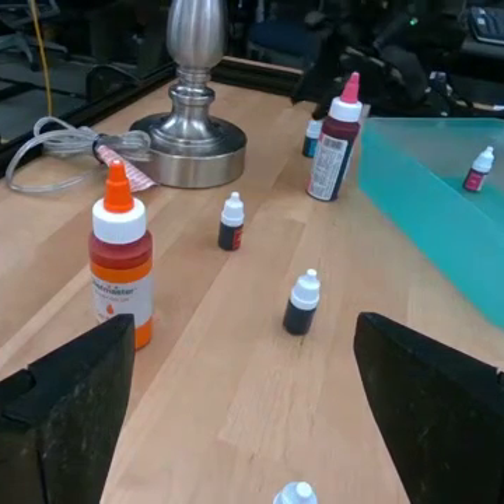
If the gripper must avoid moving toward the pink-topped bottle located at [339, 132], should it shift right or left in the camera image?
left
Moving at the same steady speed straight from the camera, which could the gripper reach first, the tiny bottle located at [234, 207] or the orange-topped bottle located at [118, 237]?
the orange-topped bottle
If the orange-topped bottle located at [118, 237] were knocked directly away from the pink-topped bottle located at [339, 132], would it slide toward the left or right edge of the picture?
left
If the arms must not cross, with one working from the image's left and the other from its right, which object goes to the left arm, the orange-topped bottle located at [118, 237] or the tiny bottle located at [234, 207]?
the orange-topped bottle
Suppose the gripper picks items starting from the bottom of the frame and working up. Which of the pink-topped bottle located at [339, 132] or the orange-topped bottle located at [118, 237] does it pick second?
the pink-topped bottle
